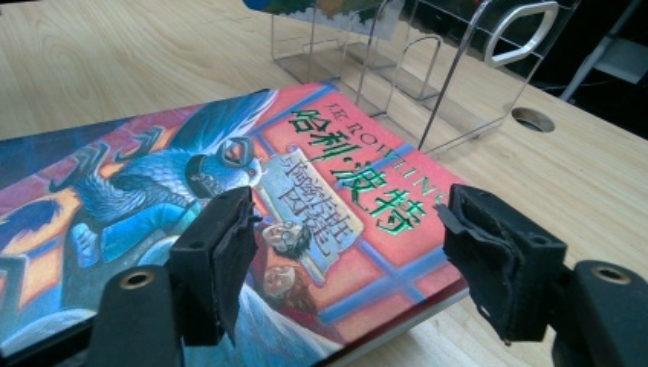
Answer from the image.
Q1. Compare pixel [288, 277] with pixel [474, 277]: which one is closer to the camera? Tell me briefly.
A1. Pixel [474, 277].

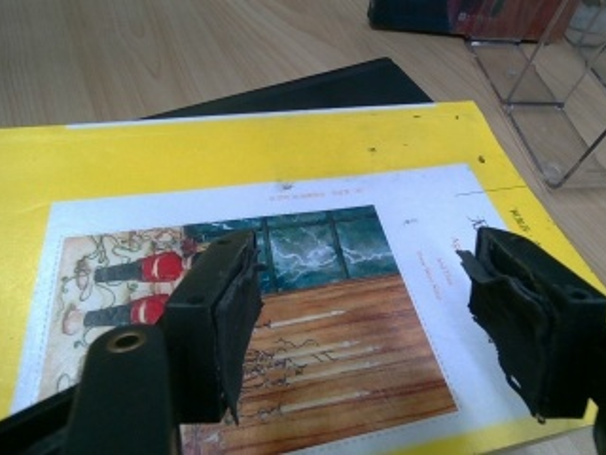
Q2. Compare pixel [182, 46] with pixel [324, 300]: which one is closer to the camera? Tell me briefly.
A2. Pixel [324, 300].

